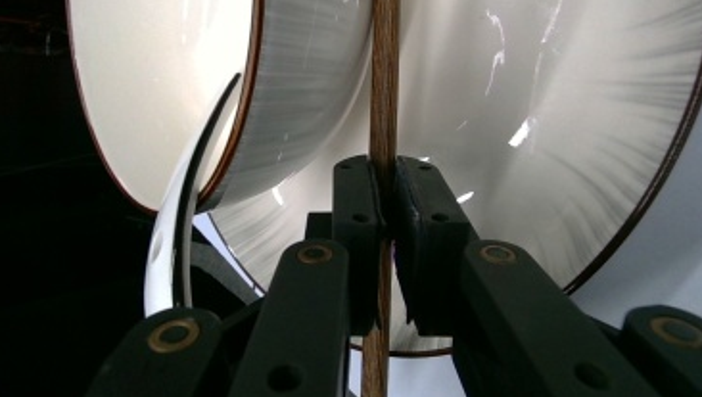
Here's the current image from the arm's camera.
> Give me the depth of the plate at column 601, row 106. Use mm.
93 millimetres
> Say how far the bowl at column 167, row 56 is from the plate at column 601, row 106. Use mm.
140 millimetres
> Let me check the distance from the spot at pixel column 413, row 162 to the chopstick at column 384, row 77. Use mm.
21 millimetres
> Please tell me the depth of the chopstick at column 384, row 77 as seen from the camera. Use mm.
93 millimetres
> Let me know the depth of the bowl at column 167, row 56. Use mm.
151 millimetres
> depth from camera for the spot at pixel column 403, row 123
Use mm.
136 millimetres
